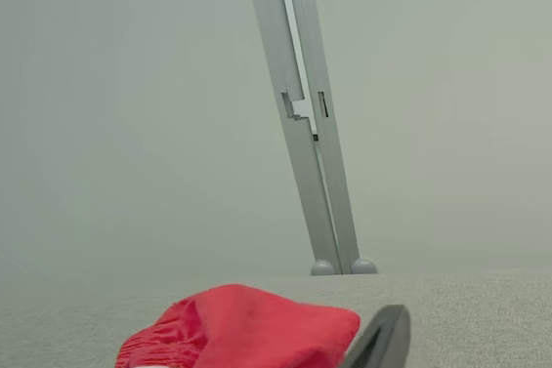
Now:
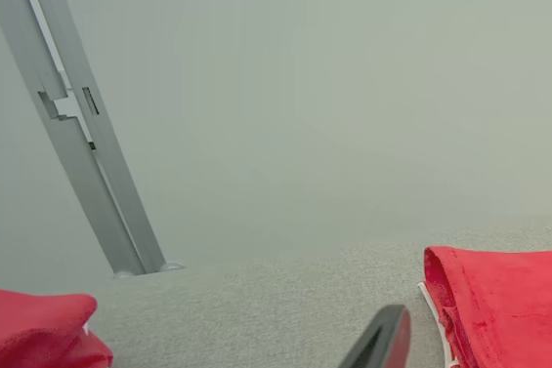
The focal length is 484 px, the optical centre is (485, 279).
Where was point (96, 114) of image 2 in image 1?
[325, 117]
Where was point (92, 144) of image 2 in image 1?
[316, 144]
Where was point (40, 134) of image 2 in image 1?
[275, 130]
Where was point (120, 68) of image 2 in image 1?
[351, 76]
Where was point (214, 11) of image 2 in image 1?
[441, 26]
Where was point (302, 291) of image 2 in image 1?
[516, 321]
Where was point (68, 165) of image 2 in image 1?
[294, 160]
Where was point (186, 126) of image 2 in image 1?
[397, 134]
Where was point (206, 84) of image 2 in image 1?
[422, 95]
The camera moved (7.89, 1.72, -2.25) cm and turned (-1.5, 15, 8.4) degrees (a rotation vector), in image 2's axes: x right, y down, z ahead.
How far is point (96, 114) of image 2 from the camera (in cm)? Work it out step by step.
In image 1: (325, 117)
Lens distortion: too large to triangulate
Depth: about 62.5 cm
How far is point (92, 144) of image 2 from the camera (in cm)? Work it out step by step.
In image 1: (316, 144)
Lens distortion: too large to triangulate
Depth: about 64.1 cm
